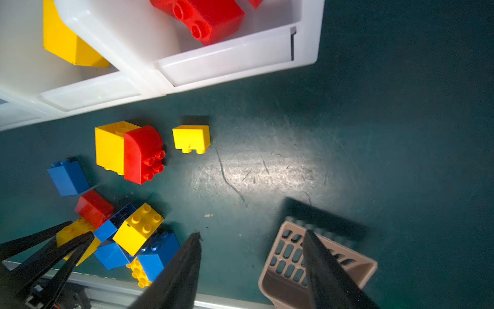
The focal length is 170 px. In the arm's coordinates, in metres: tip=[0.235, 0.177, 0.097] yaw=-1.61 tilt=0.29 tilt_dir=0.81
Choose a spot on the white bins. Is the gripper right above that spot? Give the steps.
White bins: at (227, 53)
Spot straight below the gripper: (264, 172)
Gap right in the image ≈ -0.023 m
Gap up in the image ≈ 0.097 m
Image right, in the arm's axes = (cos(yaw), sin(yaw)) = (cos(-1.61), sin(-1.61)) = (-0.039, -0.999)
Image up, in the arm's axes = (-sin(yaw), cos(yaw)) = (0.999, -0.039)
Move = gap right × image right + gap up × image up = -0.023 × (-0.039, -0.999) + 0.097 × (0.999, -0.039) = (0.098, 0.019) m
Target = tip + move = (0.235, 0.177) + (0.098, 0.019) = (0.333, 0.196) m
Distance to move = √(0.098² + 0.019²) = 0.100 m
Lined up (within 0.02 m)? 0.100 ≥ 0.02, so no
